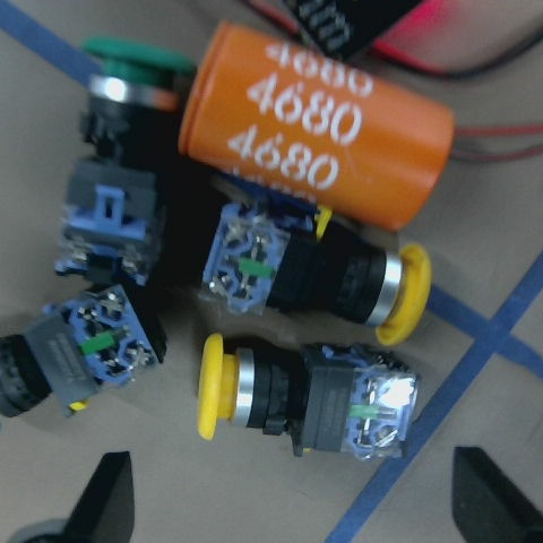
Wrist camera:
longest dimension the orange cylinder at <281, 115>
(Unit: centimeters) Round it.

It comes to about 8 cm.

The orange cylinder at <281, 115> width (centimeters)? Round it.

It's about 4 cm across.

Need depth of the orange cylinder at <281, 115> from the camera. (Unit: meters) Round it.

About 0.15 m.

